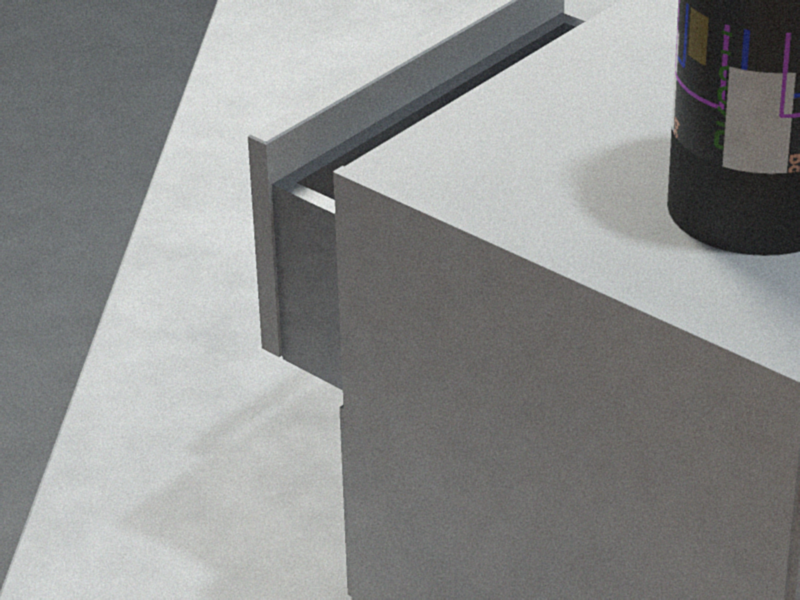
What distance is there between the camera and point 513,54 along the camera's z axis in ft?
3.788

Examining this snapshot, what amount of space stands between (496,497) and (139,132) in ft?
7.408

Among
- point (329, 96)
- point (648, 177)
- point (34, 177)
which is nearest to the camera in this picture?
point (648, 177)

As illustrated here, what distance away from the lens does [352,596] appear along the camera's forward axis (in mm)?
1145

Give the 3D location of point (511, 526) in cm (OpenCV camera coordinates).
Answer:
(5.0, 10.2, 103.2)

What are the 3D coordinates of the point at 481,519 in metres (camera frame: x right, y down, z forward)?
(0.037, 0.100, 1.044)

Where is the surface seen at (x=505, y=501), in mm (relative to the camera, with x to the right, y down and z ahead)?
(47, 91, 1026)

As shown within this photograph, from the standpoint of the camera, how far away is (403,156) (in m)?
1.013

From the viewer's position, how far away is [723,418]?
908 millimetres

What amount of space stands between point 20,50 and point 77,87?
15.3 cm

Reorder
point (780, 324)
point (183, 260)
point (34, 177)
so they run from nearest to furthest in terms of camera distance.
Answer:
point (780, 324) < point (183, 260) < point (34, 177)

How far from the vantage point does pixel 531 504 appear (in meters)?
1.015

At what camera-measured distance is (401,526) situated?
1.089 meters

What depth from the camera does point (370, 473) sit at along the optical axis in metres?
1.087

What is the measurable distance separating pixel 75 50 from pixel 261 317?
2391 mm

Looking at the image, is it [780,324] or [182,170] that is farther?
[182,170]

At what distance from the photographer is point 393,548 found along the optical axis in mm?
1102

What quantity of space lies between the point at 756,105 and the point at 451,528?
0.270m

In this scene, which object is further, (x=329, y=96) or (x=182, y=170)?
(x=182, y=170)

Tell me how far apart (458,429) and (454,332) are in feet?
0.173

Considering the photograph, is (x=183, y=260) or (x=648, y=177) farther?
(x=183, y=260)

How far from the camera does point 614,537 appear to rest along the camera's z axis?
986 mm

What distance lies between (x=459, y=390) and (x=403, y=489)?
0.272ft
